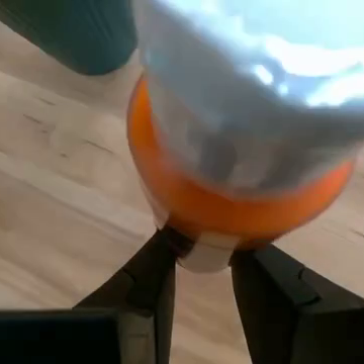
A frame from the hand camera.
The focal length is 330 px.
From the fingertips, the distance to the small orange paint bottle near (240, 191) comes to 6 cm.
